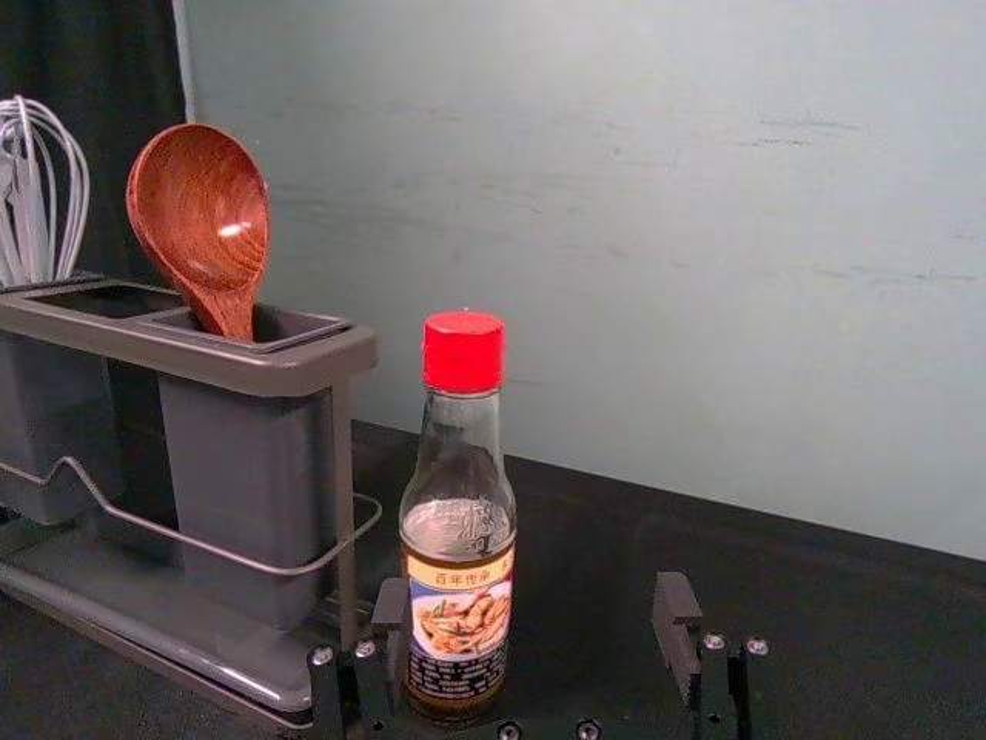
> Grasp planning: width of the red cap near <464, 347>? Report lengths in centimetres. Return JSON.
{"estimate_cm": 2.9}
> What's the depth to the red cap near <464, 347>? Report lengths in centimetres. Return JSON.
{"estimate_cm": 20.6}
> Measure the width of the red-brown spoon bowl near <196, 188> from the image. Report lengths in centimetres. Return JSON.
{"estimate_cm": 5.9}
